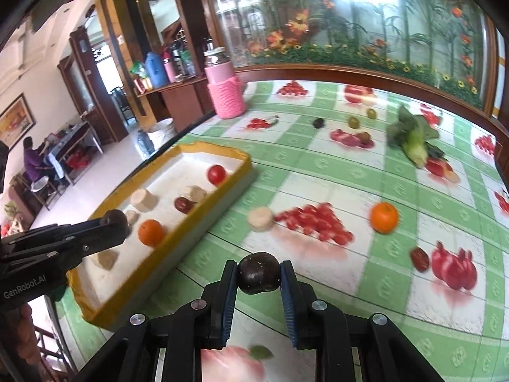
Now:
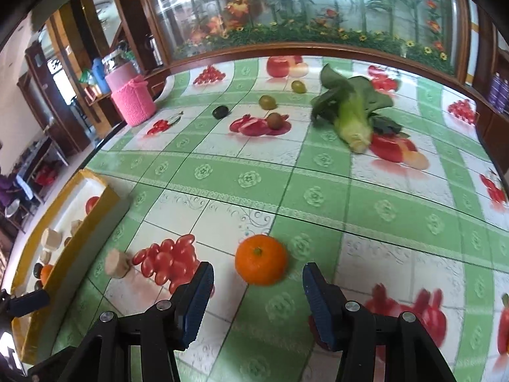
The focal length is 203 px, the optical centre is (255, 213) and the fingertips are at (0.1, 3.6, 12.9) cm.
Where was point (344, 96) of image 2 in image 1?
[411, 128]
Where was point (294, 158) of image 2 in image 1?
[382, 165]
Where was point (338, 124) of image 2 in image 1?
[406, 146]
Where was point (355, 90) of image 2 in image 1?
[418, 125]
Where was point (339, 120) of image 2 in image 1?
[408, 144]
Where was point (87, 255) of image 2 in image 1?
[215, 213]
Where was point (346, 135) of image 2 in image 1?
[413, 155]
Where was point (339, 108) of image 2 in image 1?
[407, 136]
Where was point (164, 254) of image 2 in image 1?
[308, 214]
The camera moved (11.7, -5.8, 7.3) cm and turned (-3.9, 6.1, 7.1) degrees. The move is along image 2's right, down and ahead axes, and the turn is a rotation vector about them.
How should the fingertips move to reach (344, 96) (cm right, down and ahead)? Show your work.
Same point in image 1: (411, 128)
Lens distortion: too large to triangulate
Estimated depth: about 18.7 cm
Right of the camera: about 10.1 cm
Down from the camera: about -13.3 cm
From the fingertips = (right, down, depth) - fingertips = (10.1, -13.3, 18.7) - (0.1, 3.6, 12.9) = (10.0, -16.9, 5.8) cm
If I closed now, would that point be between the fingertips? no
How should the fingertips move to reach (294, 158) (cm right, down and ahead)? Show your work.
Same point in image 1: (382, 165)
Lens distortion: too large to triangulate
Estimated depth: about 21.0 cm
Right of the camera: about 4.2 cm
Down from the camera: about -6.0 cm
From the fingertips = (right, down, depth) - fingertips = (4.2, -6.0, 21.0) - (0.1, 3.6, 12.9) = (4.1, -9.6, 8.1) cm
If I closed now, would that point be between the fingertips? no
